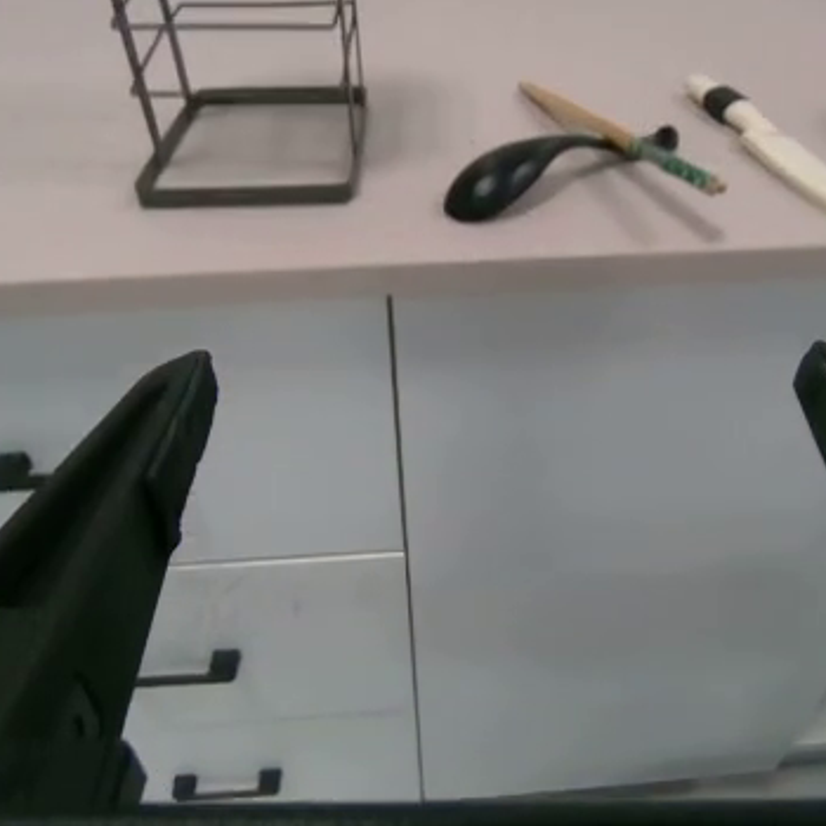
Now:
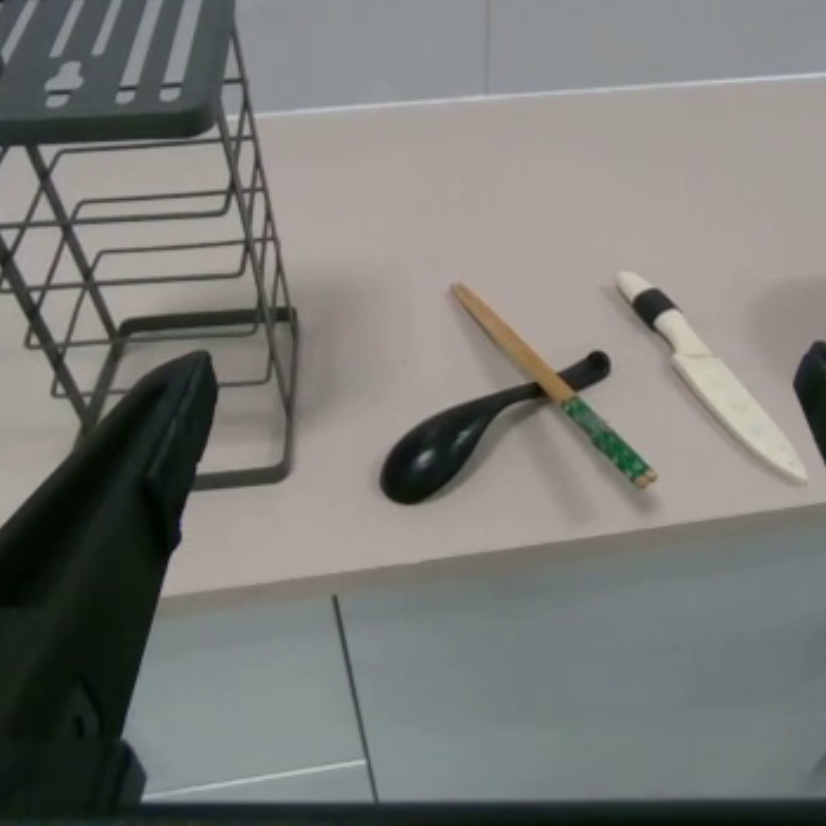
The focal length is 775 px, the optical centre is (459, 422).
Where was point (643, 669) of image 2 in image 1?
[692, 465]
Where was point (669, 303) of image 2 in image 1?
[739, 95]
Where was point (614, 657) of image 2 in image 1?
[664, 442]
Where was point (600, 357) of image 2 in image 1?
[668, 132]
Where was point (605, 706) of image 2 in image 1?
[650, 513]
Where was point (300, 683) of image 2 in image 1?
[348, 428]
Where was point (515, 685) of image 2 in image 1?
[561, 466]
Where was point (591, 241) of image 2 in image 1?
[662, 66]
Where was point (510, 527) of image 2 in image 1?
[572, 242]
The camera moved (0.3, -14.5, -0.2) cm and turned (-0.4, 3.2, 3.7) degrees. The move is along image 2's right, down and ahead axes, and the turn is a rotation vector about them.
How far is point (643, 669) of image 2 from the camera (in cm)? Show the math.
Match in image 1: (692, 465)
Lens distortion: small
Corrected for the turn = (692, 465) rotated by (0.4, -3.2, -3.7) degrees = (648, 445)
Disparity in y = 445 - 669 = -224 px
Pixels from centre = 445 - 422 = 23 px
Depth = (focal length × move down - pixels from centre × move ahead) / disparity = (775 × (-14.5) - 23 × (-0.2)) / (-224) = (-11237.5 - (-4.6)) / (-224) = -11232.9 / (-224) = 50.1 cm
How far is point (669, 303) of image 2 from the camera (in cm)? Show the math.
Match in image 1: (739, 95)
Lens distortion: small
Corrected for the turn = (739, 95) rotated by (0.4, -3.2, -3.7) degrees = (670, 79)
Disparity in y = 79 - 303 = -224 px
Pixels from centre = 79 - 422 = -343 px
Depth = (focal length × move down - pixels from centre × move ahead) / disparity = (775 × (-14.5) - (-343) × (-0.2)) / (-224) = (-11237.5 - 68.6) / (-224) = -11306.1 / (-224) = 50.5 cm
